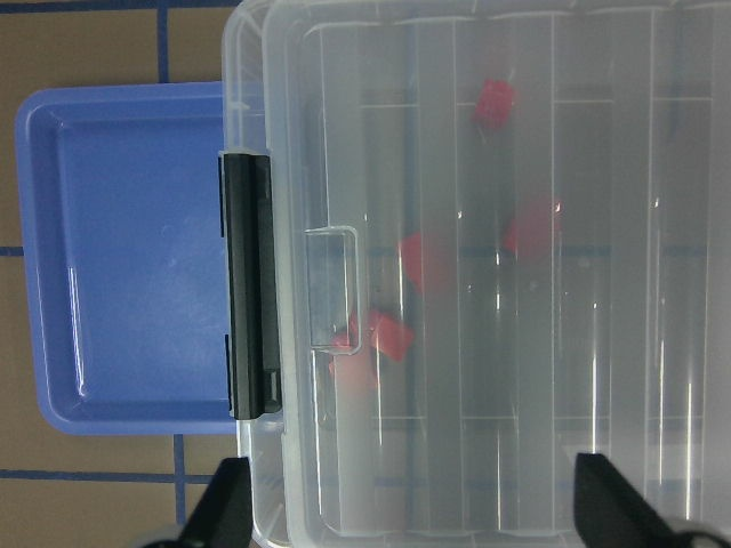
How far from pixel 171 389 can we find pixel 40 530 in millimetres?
220

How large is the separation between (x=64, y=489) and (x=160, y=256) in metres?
0.27

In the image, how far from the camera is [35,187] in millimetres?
504

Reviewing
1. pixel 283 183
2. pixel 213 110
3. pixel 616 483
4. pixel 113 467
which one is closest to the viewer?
pixel 616 483

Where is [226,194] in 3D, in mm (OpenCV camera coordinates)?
(-91, -53, 341)

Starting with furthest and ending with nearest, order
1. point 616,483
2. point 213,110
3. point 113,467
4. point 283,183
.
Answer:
point 113,467, point 213,110, point 283,183, point 616,483

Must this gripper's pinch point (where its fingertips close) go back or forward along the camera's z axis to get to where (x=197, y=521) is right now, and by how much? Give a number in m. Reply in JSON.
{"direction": "back", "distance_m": 0.048}

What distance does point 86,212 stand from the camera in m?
0.53

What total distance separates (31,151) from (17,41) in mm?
115

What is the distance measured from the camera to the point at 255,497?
0.35 m

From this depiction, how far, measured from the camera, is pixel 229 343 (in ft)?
1.17

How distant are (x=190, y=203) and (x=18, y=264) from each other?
189 millimetres

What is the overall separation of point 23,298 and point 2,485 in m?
0.21

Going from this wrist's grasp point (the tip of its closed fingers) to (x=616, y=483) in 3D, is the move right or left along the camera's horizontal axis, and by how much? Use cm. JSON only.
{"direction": "right", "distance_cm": 4.6}

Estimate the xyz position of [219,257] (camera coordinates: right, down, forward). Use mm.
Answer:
(-147, -19, 524)

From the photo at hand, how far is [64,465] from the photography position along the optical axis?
0.56 metres

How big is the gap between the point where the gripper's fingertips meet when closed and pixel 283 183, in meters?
0.24

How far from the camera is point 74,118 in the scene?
1.668 ft

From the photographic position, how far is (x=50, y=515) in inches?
22.17

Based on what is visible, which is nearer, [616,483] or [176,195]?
[616,483]

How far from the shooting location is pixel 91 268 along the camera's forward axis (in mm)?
532

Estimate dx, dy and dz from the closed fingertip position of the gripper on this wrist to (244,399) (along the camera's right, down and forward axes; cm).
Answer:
(-9.5, 2.4, 19.2)

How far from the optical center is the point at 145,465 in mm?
551

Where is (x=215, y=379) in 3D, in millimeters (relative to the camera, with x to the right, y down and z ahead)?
(-155, 105, 536)

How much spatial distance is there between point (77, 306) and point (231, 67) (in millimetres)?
332

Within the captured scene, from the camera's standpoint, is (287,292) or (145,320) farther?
(145,320)
